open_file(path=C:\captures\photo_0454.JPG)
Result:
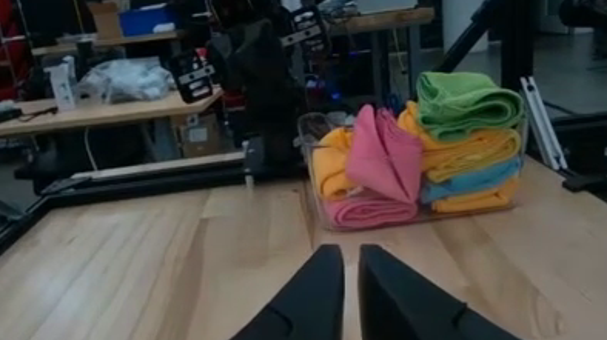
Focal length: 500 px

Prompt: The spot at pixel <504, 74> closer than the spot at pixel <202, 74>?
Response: no

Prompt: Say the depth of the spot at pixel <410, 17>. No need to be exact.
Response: 99 in

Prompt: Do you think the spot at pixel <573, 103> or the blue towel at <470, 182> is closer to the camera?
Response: the blue towel at <470, 182>

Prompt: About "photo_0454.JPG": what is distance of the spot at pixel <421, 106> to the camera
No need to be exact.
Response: 24 in

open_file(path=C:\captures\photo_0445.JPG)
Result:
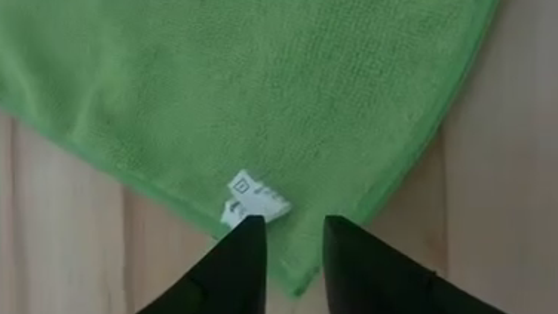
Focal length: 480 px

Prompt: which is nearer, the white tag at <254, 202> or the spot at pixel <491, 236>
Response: the spot at pixel <491, 236>

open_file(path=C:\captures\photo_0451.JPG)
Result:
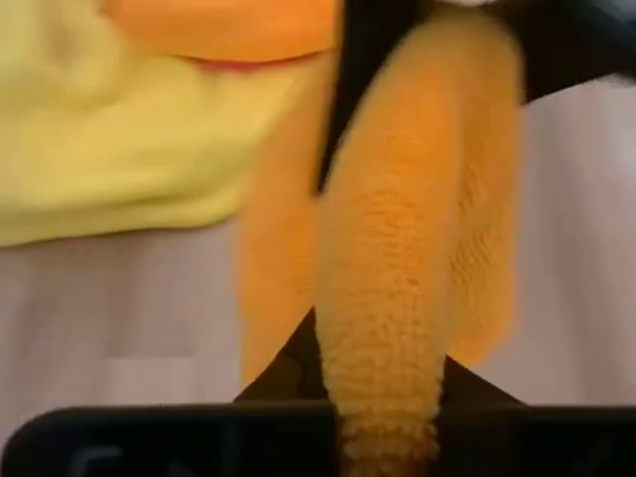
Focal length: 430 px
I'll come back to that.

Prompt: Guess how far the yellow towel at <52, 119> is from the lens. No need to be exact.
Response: 9 in

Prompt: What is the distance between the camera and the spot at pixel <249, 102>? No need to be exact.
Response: 10 in

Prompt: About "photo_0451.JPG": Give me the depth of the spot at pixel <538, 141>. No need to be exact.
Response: 11 in

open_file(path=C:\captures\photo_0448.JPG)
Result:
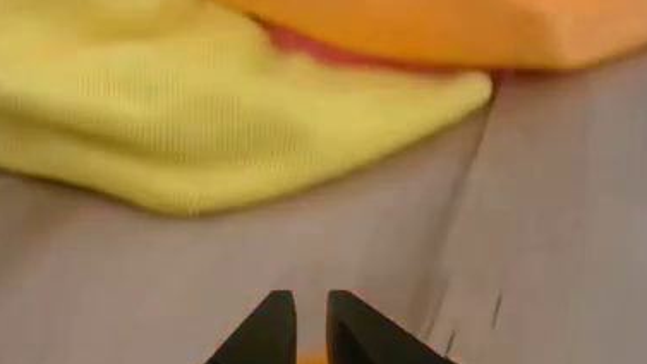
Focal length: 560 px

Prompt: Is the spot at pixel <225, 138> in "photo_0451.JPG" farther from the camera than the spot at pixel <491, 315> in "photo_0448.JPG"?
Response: yes

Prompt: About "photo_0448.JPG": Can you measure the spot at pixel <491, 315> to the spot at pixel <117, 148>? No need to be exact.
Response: 5 in

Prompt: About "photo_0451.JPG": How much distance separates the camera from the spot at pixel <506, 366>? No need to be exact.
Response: 9 in

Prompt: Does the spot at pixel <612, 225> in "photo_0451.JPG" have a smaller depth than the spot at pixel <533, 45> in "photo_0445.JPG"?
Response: no

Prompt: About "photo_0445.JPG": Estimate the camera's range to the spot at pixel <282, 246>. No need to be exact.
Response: 7 in

